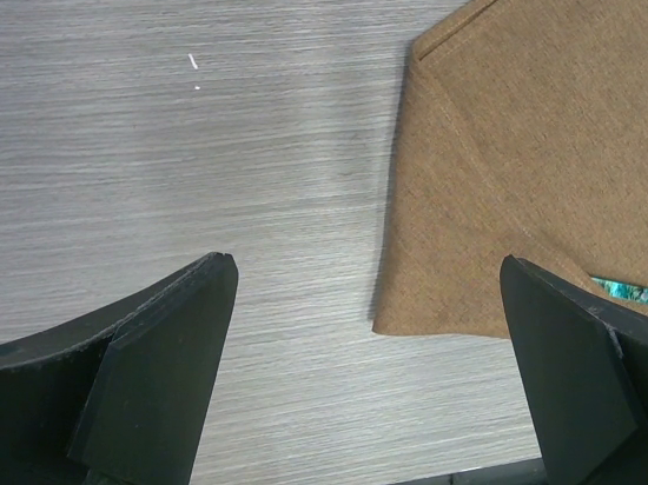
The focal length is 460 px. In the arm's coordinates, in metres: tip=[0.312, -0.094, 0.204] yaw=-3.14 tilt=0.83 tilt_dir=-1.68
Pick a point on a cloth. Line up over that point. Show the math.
Cloth: pixel (577, 138)
Going straight down, the gripper lands at: (337, 216)
Gap right in the picture ≈ 0.184 m
Gap up in the picture ≈ 0.060 m
Picture right, in the arm's axes = (cos(yaw), sin(yaw)) = (cos(-3.14), sin(-3.14)) = (-1.000, -0.002)
Picture up, in the arm's axes = (-sin(yaw), cos(yaw)) = (0.002, -1.000)
Move = gap right × picture right + gap up × picture up = 0.184 × (-1.000, -0.002) + 0.060 × (0.002, -1.000) = (-0.184, -0.060) m
Target = tip + move = (0.312, -0.094) + (-0.184, -0.060) = (0.128, -0.154) m
Distance to move = √((-0.184)² + (-0.060)²) = 0.194 m
Lined up before moving (within 0.02 m)? 0.194 ≥ 0.02, so no
